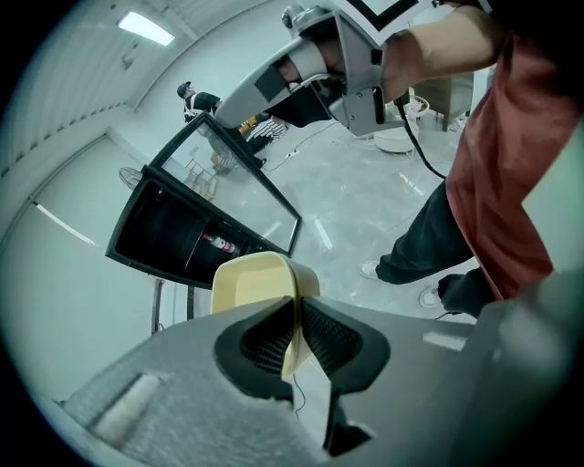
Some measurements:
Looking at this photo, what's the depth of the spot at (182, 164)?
The depth is 0.444 meters.

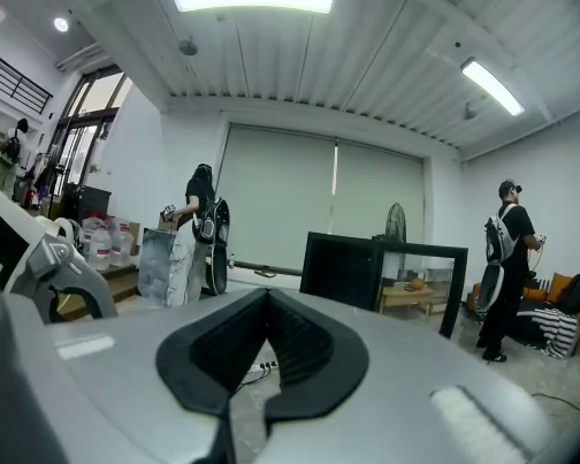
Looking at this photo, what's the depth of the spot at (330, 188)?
The depth is 2.541 meters.

